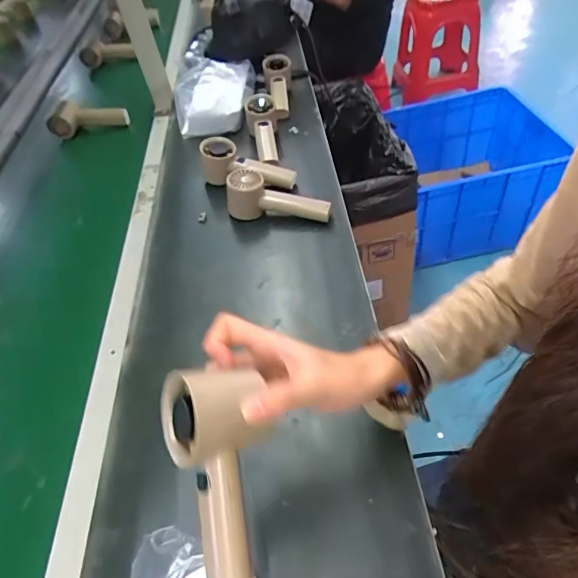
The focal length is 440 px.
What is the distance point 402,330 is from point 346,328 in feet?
0.501

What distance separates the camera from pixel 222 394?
281 millimetres

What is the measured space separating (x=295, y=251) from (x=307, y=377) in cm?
34.9

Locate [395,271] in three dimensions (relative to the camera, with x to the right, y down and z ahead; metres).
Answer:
(0.274, -0.045, 1.143)

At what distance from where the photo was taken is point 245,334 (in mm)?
321

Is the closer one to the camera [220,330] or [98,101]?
[220,330]

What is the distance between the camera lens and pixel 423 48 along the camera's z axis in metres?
2.042

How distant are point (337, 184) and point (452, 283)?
837 mm

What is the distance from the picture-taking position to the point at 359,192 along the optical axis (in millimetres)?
928

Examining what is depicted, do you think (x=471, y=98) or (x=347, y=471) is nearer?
(x=347, y=471)

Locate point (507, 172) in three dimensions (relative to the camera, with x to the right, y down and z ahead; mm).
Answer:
(629, -334, 1278)

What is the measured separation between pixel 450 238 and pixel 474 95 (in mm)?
578

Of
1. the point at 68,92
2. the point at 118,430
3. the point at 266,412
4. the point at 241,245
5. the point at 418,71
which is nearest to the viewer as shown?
the point at 266,412

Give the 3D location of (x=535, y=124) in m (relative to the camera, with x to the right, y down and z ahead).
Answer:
(0.789, -0.526, 1.420)

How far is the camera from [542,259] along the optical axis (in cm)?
35.8

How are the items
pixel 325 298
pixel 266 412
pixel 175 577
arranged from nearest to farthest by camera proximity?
pixel 266 412
pixel 175 577
pixel 325 298

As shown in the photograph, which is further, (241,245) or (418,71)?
(418,71)

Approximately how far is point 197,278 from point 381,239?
0.574 metres

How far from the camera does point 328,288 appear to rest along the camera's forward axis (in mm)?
578

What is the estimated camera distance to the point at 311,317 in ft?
1.801

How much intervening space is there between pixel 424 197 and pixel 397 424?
3.322 ft

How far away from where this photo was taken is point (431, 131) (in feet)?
5.328

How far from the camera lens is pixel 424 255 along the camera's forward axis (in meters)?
1.453
